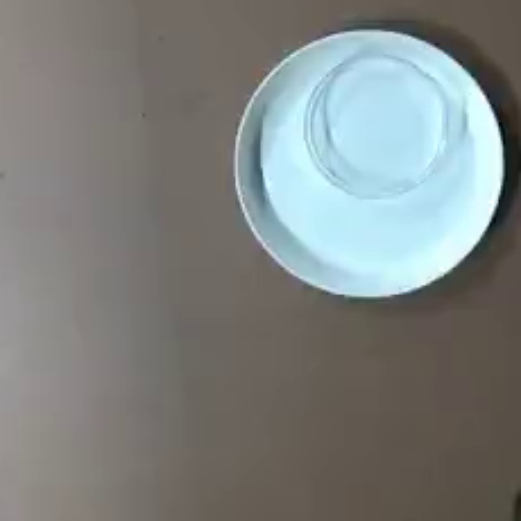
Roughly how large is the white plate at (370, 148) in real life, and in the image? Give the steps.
True size: about 18.5 cm
Edge pixels: (236, 163), (504, 163)
Size in the image = 504 - 236 = 268 px
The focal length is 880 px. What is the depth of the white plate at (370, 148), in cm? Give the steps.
Distance = focal length * true size / size in the image = 880 * 18.5 / 268 = 60.7 cm
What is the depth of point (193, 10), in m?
0.61
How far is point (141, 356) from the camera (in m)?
0.65
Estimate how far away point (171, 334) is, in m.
0.65
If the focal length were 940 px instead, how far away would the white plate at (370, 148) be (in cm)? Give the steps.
Distance = focal length * true size / size in the image = 940 * 18.5 / 268 = 64.9 cm
